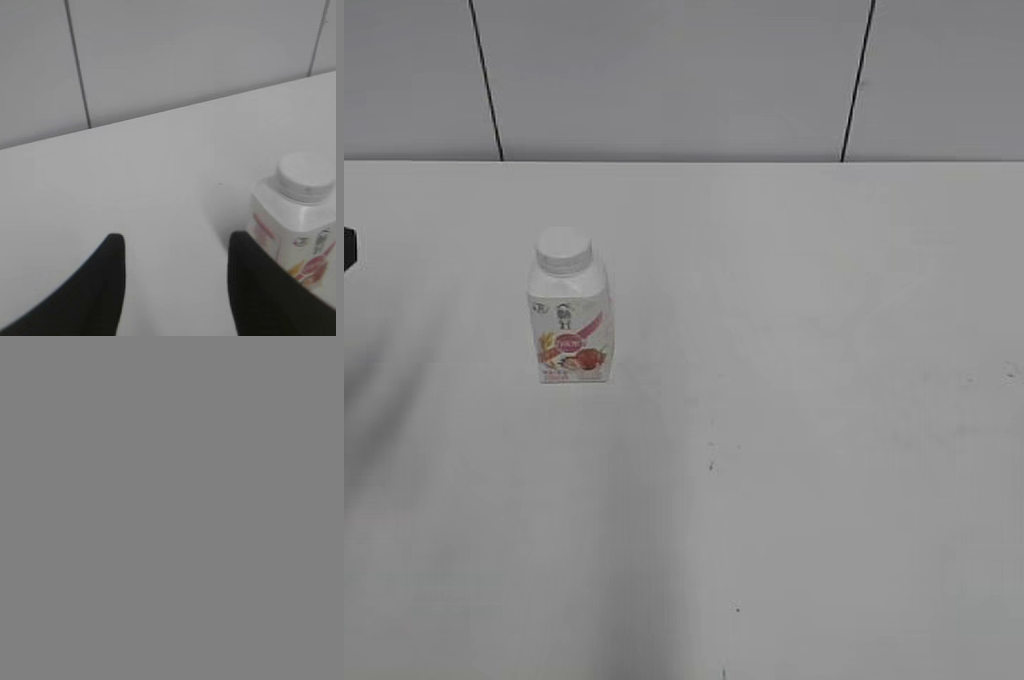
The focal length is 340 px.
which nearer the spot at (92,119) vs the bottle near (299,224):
The bottle near (299,224)
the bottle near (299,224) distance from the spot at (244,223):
0.124 m
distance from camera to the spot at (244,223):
0.358 m
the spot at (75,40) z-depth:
0.428 m
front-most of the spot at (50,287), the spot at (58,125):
The spot at (50,287)
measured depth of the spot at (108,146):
0.467 m
